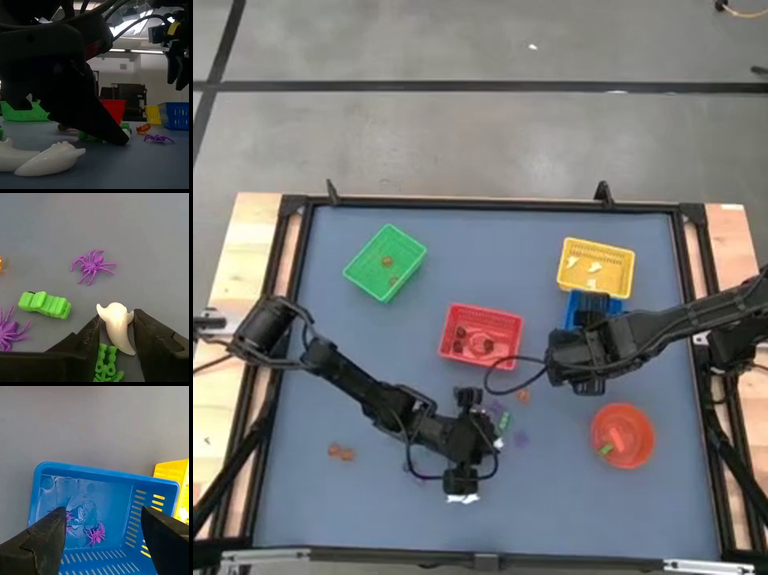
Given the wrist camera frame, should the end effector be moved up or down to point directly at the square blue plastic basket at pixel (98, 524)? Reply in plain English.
Looks like down.
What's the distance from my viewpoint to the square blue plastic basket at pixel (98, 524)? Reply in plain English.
Close to 22.4 cm.
